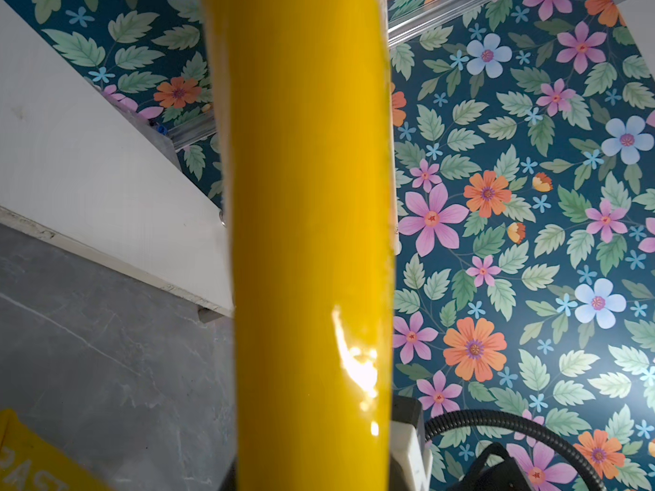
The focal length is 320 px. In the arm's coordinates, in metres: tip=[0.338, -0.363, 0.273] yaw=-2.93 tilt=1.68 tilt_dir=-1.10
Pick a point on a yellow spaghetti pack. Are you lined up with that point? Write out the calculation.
Yellow spaghetti pack: pixel (25, 480)
Going straight down, the gripper lands: left of the picture
Offset right in the picture ≈ 0.034 m
Offset up in the picture ≈ 0.103 m
Picture right, in the arm's axes = (cos(yaw), sin(yaw)) = (cos(-2.93), sin(-2.93)) = (-0.978, -0.210)
Picture up, in the arm's axes = (-sin(yaw), cos(yaw)) = (0.210, -0.978)
Move = offset right × picture right + offset up × picture up = 0.034 × (-0.978, -0.210) + 0.103 × (0.210, -0.978) = (-0.012, -0.108) m
Target = tip + move = (0.338, -0.363) + (-0.012, -0.108) = (0.326, -0.471) m
Length of the move = √((-0.012)² + (-0.108)²) = 0.109 m
Lined up (within 0.02 m)? 0.109 ≥ 0.02, so no
